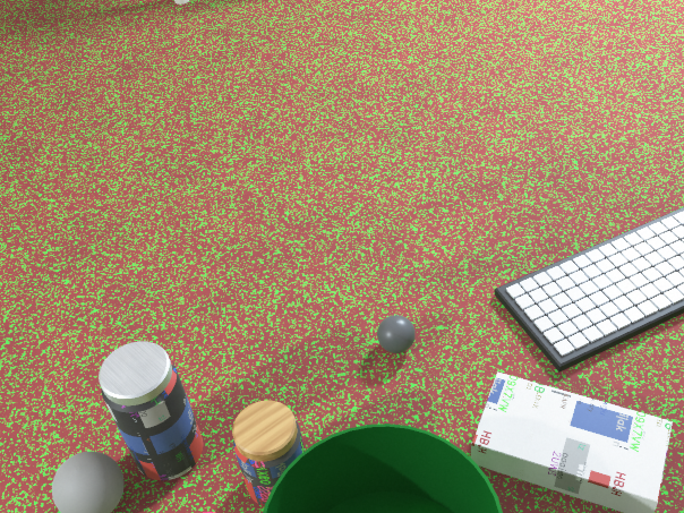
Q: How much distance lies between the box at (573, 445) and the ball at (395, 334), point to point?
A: 22.2 cm
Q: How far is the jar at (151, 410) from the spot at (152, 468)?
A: 9.7 cm
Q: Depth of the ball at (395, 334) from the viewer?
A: 91.0 cm
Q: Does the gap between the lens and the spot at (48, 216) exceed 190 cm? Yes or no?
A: no
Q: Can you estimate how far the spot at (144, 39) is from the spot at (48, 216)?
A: 45.6 cm
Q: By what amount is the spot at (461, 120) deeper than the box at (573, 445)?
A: 43.3 cm
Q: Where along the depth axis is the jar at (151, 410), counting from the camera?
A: 76.3 cm
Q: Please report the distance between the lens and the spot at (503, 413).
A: 82.7 cm
